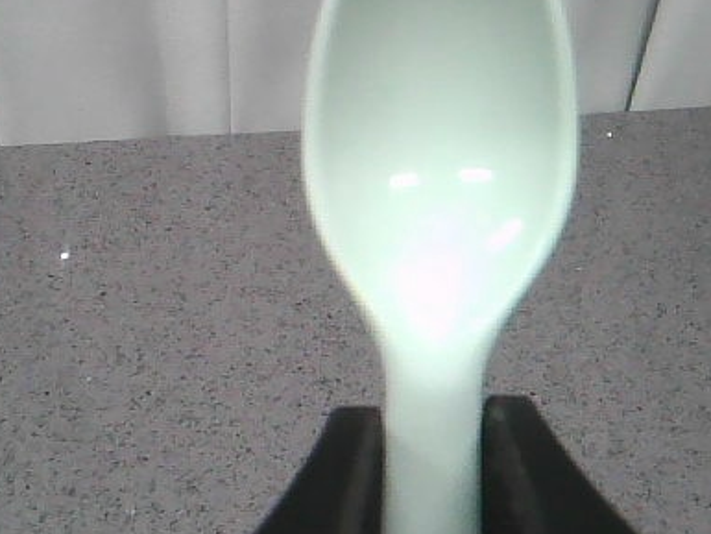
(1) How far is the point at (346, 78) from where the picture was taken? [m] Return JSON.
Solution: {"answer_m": 0.143}
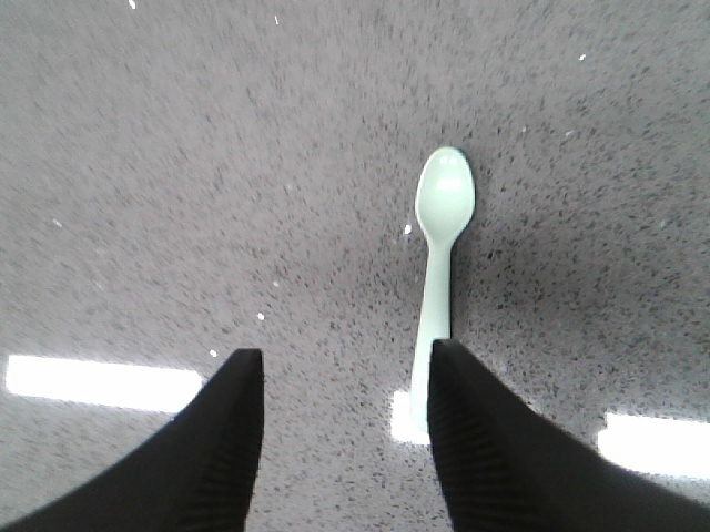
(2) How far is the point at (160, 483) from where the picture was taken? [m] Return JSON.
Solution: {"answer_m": 0.069}
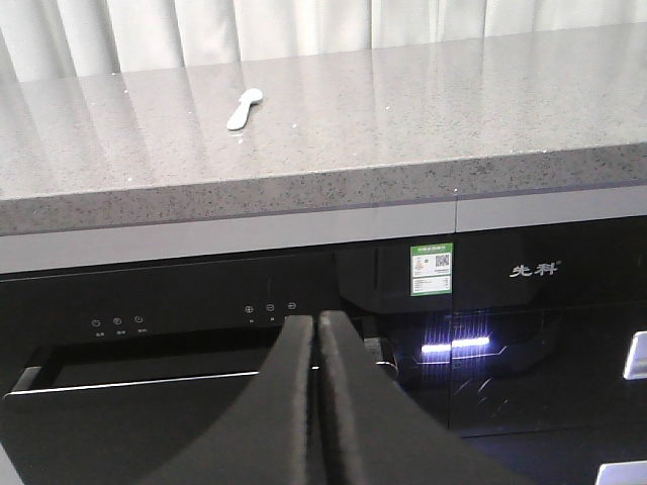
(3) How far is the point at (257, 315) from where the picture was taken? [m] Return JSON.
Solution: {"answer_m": 0.575}
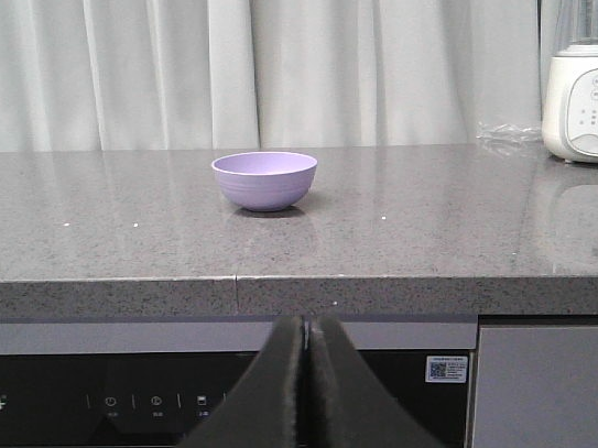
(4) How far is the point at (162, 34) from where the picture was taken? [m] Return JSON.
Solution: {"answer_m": 1.049}
